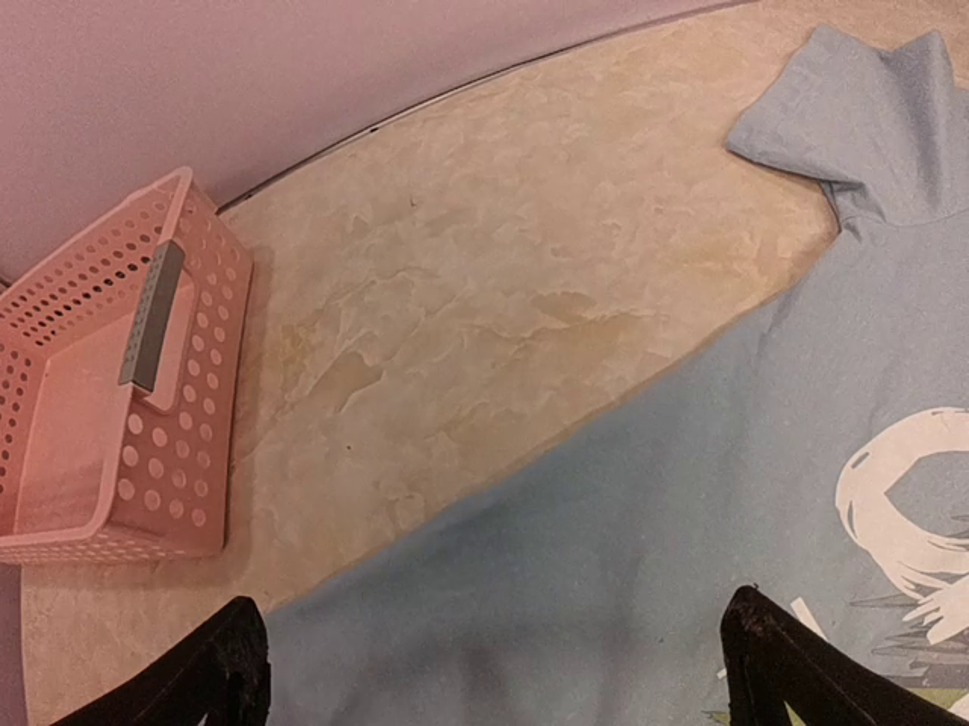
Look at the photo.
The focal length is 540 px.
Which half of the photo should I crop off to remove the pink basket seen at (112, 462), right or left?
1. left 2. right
1.
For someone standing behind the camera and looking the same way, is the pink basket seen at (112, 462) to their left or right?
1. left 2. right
1.
